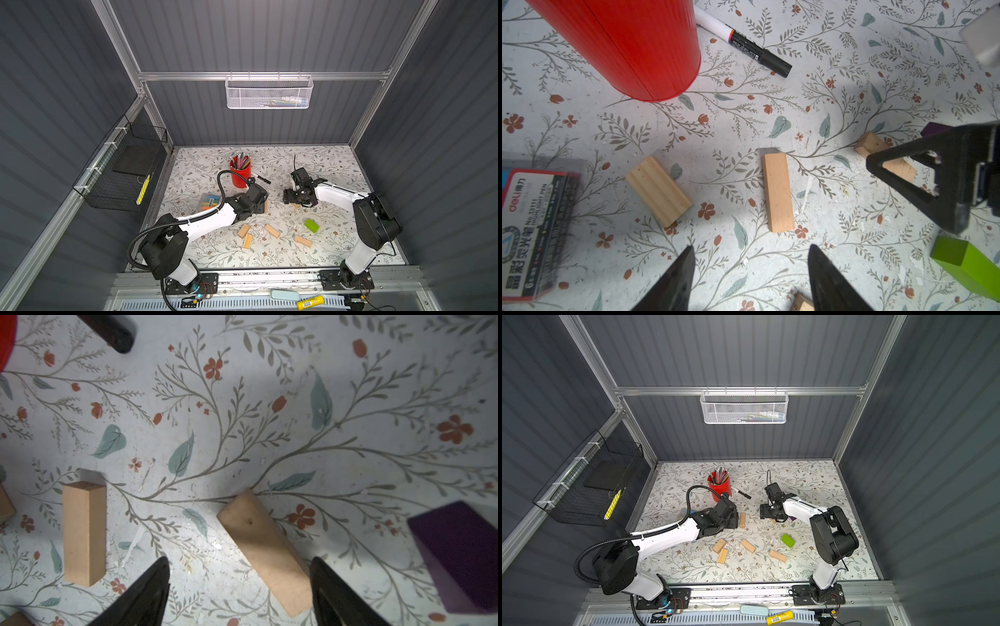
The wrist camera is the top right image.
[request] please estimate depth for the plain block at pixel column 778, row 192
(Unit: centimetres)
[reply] roughly 18.3 cm
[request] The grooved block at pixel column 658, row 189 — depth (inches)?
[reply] roughly 6.4 in
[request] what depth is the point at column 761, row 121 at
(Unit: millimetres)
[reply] roughly 209 mm
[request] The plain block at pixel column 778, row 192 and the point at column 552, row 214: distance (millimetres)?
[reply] roughly 197 mm
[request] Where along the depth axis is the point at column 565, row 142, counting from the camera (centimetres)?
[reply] roughly 17.1 cm
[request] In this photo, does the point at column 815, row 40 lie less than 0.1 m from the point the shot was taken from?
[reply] no
